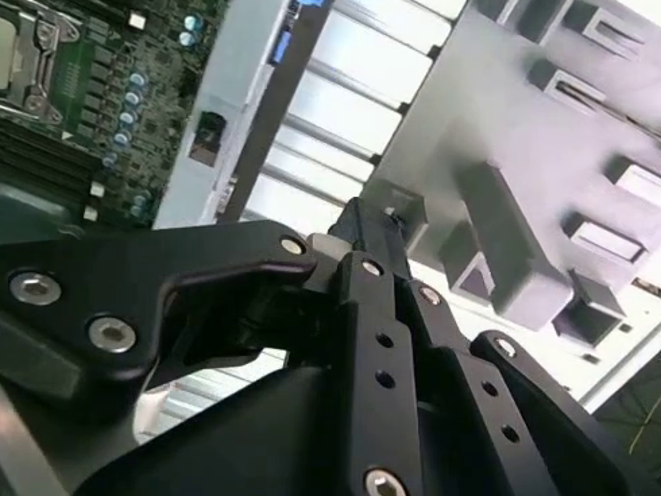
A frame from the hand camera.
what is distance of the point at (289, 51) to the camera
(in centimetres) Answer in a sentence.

The point at (289, 51) lies at roughly 31.7 cm from the camera.

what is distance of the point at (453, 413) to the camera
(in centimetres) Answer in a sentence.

The point at (453, 413) lies at roughly 9.3 cm from the camera.

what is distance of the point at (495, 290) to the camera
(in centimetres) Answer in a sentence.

The point at (495, 290) lies at roughly 26.7 cm from the camera.

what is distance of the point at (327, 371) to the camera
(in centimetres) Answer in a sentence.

The point at (327, 371) lies at roughly 9.3 cm from the camera.

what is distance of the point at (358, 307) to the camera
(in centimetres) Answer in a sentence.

The point at (358, 307) lies at roughly 10.1 cm from the camera.

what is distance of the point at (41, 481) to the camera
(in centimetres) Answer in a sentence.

The point at (41, 481) lies at roughly 6.6 cm from the camera.

